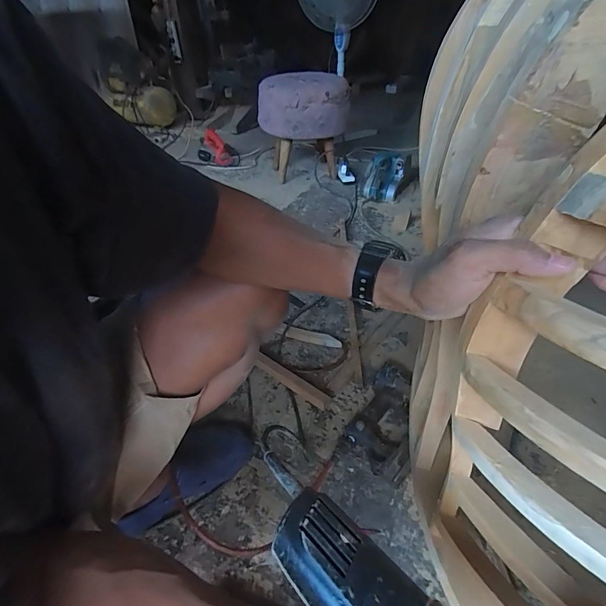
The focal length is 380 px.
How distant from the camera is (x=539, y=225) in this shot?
0.25 metres

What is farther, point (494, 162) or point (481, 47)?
point (481, 47)

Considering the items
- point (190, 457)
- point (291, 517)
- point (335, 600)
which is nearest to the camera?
point (335, 600)

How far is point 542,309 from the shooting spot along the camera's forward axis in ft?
0.79

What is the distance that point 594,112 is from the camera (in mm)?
264

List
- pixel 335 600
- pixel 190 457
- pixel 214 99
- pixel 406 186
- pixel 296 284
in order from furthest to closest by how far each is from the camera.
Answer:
pixel 214 99 → pixel 406 186 → pixel 190 457 → pixel 296 284 → pixel 335 600

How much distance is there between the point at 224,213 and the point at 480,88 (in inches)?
10.45

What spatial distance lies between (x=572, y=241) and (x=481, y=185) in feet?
0.32

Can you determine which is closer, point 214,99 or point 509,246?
point 509,246

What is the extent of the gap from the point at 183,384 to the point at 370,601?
0.28 metres

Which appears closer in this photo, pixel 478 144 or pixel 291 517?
pixel 291 517

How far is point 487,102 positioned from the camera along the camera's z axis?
0.34m

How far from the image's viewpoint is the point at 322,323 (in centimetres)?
100.7

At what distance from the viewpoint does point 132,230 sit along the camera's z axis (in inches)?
11.20

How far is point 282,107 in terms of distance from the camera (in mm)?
1498

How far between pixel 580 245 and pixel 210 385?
0.39 metres

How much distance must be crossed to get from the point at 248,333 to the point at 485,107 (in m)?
0.33

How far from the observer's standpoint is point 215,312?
16.40 inches

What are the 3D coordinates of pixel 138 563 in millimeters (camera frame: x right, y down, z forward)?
(-132, 209, 301)

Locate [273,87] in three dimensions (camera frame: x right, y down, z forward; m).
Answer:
(-0.119, -0.859, 1.501)

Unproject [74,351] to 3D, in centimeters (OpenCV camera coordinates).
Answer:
(-16.9, 3.6, 27.8)

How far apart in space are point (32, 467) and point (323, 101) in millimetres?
1542

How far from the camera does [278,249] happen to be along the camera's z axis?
345 mm
